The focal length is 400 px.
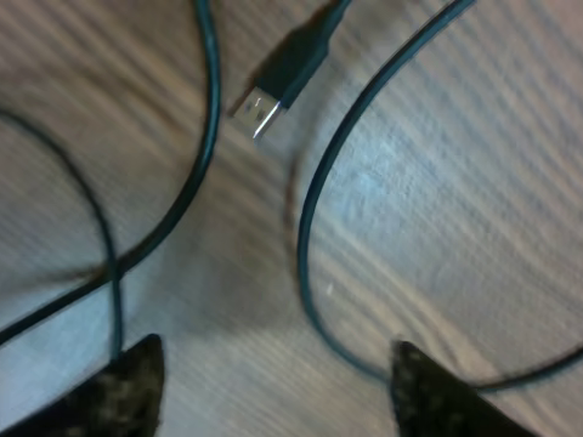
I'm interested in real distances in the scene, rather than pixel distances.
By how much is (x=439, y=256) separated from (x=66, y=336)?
15.2cm

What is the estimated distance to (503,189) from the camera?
16.0 cm

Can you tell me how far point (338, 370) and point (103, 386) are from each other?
12.2 centimetres

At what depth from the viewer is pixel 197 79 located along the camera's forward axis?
136 mm

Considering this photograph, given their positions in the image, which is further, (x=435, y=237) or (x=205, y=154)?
(x=435, y=237)

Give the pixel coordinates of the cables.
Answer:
[301, 243]

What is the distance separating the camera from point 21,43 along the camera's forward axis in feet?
0.414

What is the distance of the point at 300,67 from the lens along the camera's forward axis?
0.136m

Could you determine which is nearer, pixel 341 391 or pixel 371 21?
pixel 371 21

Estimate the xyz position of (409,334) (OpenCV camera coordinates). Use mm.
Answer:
(51, 50, 170)

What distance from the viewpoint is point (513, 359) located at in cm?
18.0

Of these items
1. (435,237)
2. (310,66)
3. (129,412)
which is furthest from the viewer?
(435,237)

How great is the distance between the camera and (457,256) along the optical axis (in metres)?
0.164

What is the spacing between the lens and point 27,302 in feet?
0.482

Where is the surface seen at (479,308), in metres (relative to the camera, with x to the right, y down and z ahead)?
(0.081, 0.039, 0.172)

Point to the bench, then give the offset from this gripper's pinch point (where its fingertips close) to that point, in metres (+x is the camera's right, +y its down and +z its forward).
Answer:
(526,158), offset (0.096, -0.058, 0.063)

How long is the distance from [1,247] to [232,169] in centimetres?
8.9

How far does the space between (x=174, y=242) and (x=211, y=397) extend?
70 millimetres

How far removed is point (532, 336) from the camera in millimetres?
179
